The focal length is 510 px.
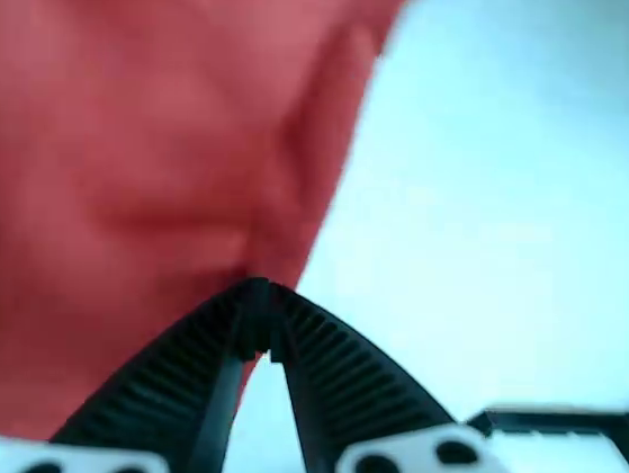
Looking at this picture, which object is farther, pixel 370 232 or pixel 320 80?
pixel 370 232

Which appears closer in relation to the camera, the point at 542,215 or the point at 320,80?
the point at 320,80

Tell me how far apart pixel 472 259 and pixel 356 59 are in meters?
0.068

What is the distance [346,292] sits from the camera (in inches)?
5.90

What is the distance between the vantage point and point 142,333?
0.140 meters

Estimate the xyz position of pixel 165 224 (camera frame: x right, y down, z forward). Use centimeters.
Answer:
(-3.8, -0.3, 12.9)

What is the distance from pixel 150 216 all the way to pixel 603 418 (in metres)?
0.178

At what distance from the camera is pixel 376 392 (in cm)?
9.2

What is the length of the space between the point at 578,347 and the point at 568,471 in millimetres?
51

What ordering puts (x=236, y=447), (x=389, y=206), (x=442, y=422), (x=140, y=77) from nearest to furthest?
(x=442, y=422) → (x=140, y=77) → (x=389, y=206) → (x=236, y=447)

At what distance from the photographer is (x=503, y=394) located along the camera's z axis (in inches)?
7.13

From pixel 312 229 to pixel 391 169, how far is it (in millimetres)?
25

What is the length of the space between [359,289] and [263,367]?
42mm

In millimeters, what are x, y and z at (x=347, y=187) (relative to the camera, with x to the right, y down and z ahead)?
(8, -13, 131)

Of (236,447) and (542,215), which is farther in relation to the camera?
(236,447)

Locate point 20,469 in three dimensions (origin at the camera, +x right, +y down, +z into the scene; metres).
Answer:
(-0.041, 0.033, 0.071)

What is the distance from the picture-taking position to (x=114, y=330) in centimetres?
13.9

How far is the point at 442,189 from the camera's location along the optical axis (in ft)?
0.441

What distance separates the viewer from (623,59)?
0.120 m

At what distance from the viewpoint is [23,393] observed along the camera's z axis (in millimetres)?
146

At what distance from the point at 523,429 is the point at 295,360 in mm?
129

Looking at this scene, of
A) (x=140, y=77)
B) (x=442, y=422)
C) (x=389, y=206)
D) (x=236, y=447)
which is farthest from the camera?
(x=236, y=447)

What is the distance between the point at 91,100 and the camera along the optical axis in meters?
0.111
